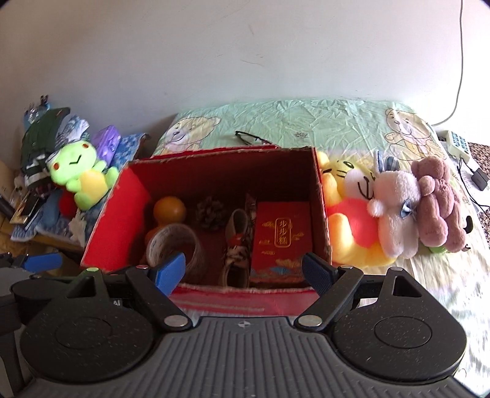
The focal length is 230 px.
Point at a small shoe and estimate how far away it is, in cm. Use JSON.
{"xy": [237, 241], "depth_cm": 29.7}
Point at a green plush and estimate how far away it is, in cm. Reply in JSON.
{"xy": [80, 174], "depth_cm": 42.3}
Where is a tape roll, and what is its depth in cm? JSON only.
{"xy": [173, 245], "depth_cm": 33.4}
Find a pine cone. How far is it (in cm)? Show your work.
Pixel: (210, 213)
Endpoints: (202, 228), (219, 200)
Apparent size = sqrt((219 - 202)^2 + (228 - 200)^2) = 33 px
Real size ≈ 5.0 cm
Distance = focal length * real size / apparent size = 230 * 5.0 / 33 = 34.8 cm
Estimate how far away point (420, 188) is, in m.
0.236
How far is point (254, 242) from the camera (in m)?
0.298
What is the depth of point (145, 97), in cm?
62.1
